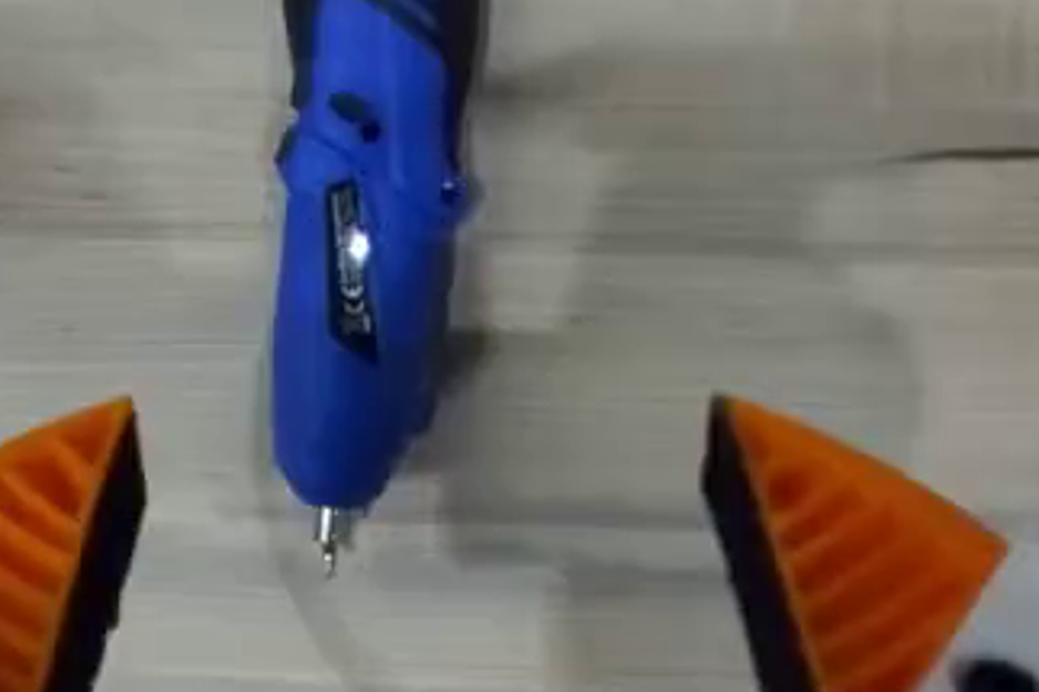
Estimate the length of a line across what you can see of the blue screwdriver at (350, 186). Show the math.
Actual size ≈ 5.4 cm
Edge pixels: (279, 183), (469, 191)
Apparent size = sqrt((469 - 279)^2 + (191 - 183)^2) = 190 px
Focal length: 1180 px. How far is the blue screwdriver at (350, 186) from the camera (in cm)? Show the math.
Distance from the camera = focal length * actual size / apparent size = 1180 * 5.4 / 190 = 33.5 cm
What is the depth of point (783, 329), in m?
0.37
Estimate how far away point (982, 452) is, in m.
0.37
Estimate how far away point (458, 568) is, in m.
0.39
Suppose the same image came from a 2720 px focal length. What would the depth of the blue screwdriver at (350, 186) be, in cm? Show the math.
Distance from the camera = focal length * actual size / apparent size = 2720 * 5.4 / 190 = 77.3 cm
